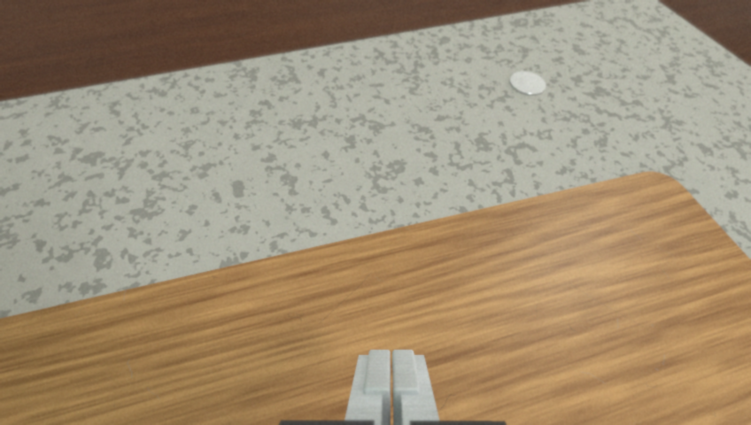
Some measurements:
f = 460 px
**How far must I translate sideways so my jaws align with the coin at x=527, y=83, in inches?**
From here, 3.8 inches to the right.

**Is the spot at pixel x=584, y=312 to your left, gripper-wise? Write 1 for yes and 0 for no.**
0

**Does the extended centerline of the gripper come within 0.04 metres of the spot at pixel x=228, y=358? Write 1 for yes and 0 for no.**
0

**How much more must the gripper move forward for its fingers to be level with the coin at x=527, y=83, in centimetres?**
It's 18.9 centimetres.

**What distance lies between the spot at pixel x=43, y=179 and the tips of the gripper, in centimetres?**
roughly 22.5 centimetres

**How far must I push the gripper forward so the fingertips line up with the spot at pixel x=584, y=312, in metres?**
0.085 metres in the pointing direction.

